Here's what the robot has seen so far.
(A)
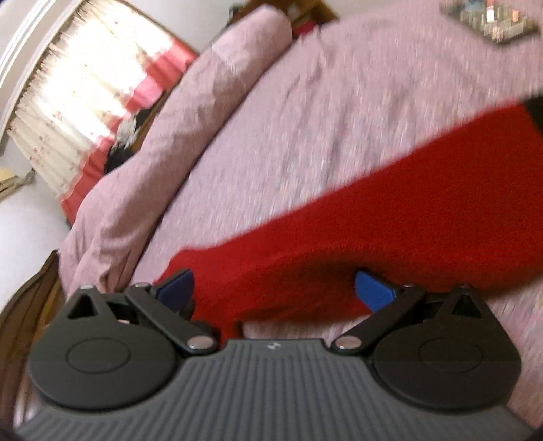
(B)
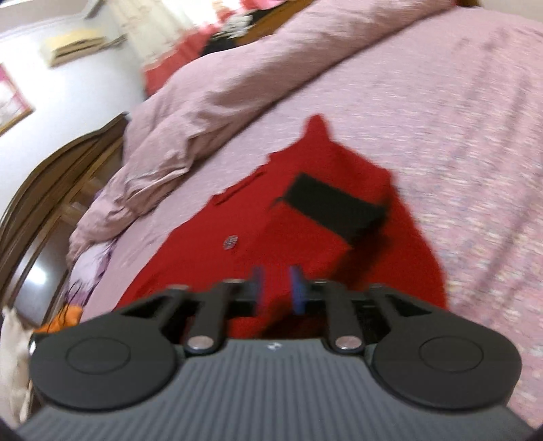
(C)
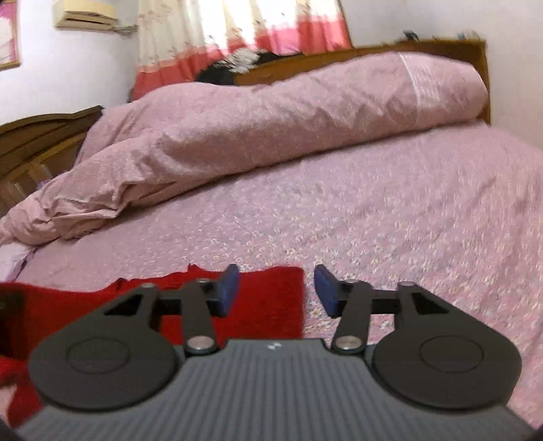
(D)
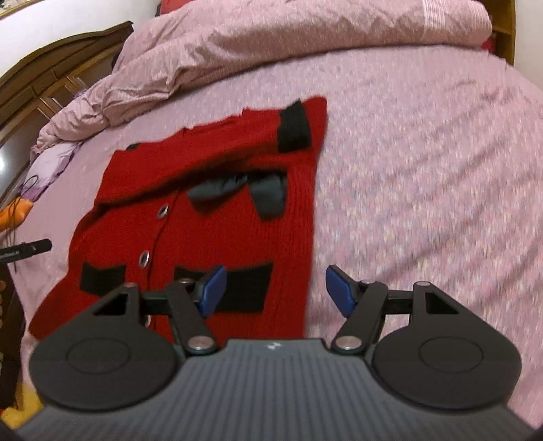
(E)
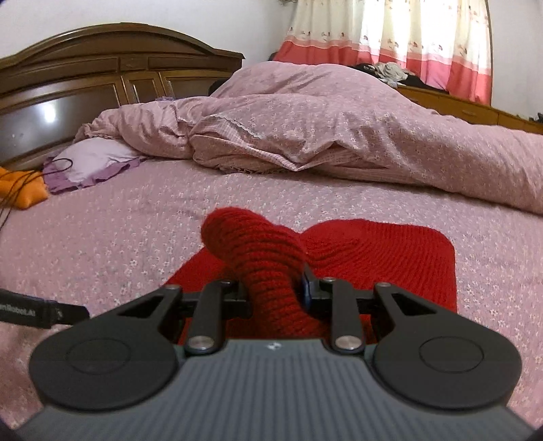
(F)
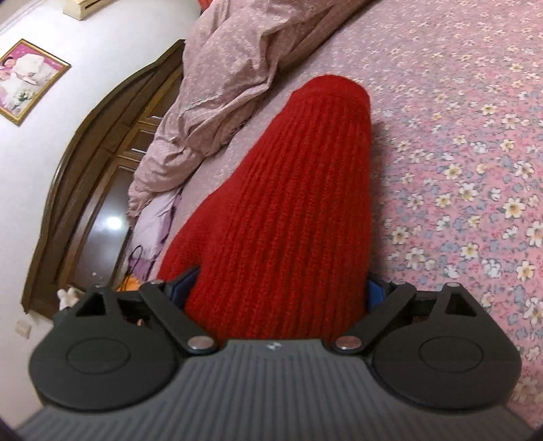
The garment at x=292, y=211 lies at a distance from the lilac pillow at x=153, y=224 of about eight hundred three millimetres.
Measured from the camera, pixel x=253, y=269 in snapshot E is ninety-six millimetres away.
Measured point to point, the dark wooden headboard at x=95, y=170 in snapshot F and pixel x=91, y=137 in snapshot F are two hundred seven millimetres apart.
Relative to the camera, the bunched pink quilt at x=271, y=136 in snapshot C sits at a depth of five hundred twenty millimetres.
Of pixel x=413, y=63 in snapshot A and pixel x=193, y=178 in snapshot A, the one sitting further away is pixel x=193, y=178 in snapshot A.
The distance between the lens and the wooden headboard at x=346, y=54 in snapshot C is one thousand eight hundred sixty-four millimetres.
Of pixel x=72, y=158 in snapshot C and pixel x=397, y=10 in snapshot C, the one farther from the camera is pixel x=397, y=10 in snapshot C.
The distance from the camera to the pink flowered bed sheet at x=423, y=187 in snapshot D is two hundred thirty-five millimetres.
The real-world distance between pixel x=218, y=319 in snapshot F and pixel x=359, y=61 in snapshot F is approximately three hundred four millimetres.
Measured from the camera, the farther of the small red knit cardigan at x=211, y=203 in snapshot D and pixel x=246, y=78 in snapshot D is pixel x=246, y=78 in snapshot D.
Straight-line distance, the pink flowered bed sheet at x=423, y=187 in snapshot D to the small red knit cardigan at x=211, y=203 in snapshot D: two hundred forty-six millimetres.
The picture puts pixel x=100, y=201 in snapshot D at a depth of three hundred sixty-one millimetres.
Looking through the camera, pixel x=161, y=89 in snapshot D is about six hundred seventy-eight millimetres away.
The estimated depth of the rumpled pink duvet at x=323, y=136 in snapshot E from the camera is five hundred twenty-one millimetres.
